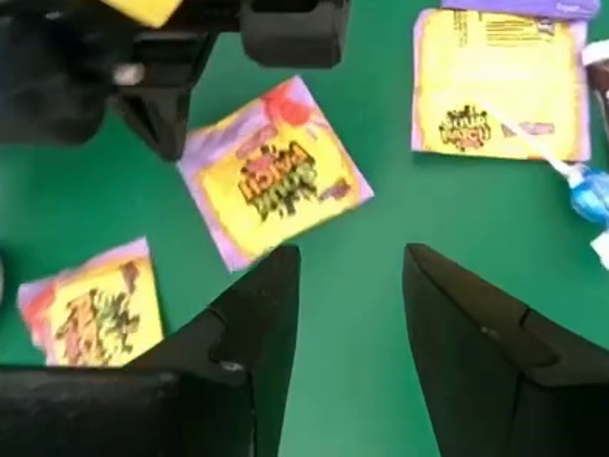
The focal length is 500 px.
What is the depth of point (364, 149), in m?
0.26
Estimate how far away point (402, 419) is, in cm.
21.8
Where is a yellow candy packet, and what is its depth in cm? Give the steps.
Location: (493, 59)
Endpoints: (414, 82), (584, 87)
Span in the image = √((584 − 414)² + (87 − 82)²) = 170 px
Real span ≈ 7.5 cm
Distance from the camera = focal length × real span ÷ span in the image = 500 × 7.5 ÷ 170 = 22.1 cm
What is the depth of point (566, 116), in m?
0.22
